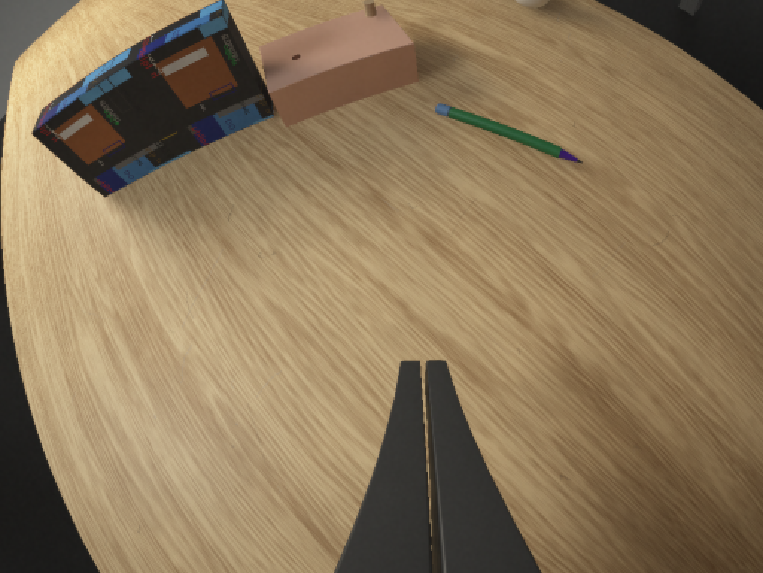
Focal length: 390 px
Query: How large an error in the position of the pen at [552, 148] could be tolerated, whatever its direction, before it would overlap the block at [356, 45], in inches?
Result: 1.4
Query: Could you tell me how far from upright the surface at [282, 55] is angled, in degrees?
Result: 90
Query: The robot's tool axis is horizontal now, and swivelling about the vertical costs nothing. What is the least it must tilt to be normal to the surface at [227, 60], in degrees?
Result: 0
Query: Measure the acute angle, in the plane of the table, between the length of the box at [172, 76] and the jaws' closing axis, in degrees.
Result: 16
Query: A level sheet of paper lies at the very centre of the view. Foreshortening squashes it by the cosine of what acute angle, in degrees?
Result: 23
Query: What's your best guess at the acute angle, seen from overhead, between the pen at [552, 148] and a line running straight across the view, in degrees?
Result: 30
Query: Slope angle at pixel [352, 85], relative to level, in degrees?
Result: 90
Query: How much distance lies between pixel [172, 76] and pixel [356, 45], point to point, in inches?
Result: 5.2
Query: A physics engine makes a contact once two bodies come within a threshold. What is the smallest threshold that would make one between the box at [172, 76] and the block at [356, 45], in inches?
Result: 0.2
